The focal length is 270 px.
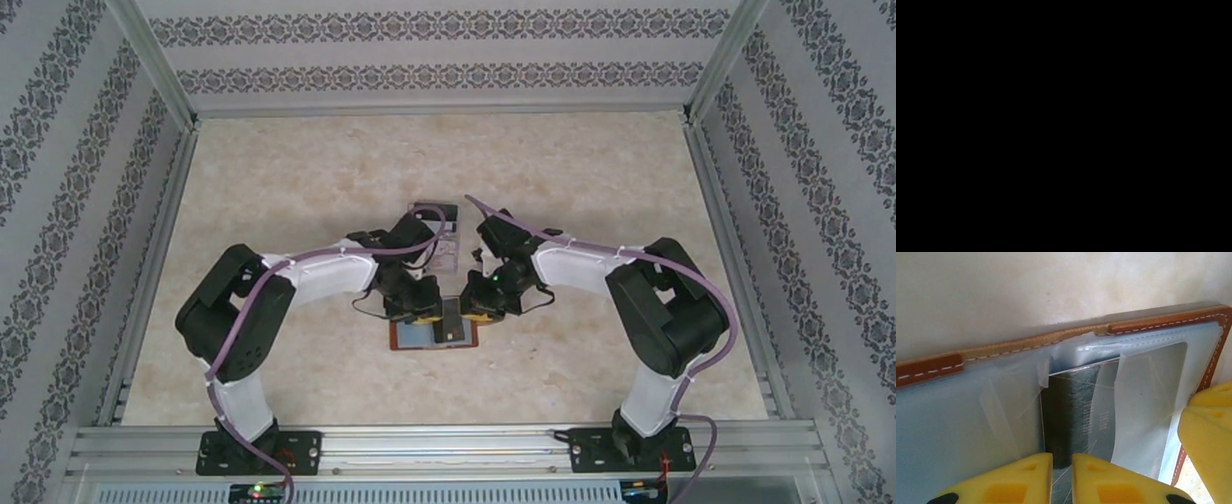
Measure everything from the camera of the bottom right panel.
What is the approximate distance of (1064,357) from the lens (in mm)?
78

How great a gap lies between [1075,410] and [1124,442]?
0.033 metres

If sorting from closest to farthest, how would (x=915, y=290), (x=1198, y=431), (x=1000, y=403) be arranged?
(x=915, y=290)
(x=1000, y=403)
(x=1198, y=431)

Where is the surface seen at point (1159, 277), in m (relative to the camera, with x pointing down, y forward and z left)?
(-0.031, 0.083, -0.030)

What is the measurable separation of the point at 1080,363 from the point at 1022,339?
0.019 meters

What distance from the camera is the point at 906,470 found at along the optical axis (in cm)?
7.4

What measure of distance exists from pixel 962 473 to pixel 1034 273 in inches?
2.46

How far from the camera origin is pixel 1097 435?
99 mm

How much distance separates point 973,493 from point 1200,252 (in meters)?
0.096

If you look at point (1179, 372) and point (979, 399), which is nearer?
point (979, 399)

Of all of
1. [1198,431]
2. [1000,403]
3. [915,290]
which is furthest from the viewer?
[1198,431]

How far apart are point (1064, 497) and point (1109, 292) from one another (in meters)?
0.078

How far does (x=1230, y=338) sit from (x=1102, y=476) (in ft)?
0.286

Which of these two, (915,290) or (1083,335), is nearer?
(915,290)

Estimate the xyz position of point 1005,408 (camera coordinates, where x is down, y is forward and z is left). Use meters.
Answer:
(0.009, 0.079, 0.017)

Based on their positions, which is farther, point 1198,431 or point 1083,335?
point 1198,431

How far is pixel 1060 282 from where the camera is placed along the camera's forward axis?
0.228ft

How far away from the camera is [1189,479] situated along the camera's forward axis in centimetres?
17.5

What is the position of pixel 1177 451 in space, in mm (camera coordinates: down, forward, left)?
(37, 138, -57)

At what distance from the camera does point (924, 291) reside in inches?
2.24

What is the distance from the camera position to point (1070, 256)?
0.221ft

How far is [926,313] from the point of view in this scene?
0.194 ft

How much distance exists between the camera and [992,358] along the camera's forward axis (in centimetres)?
7.1
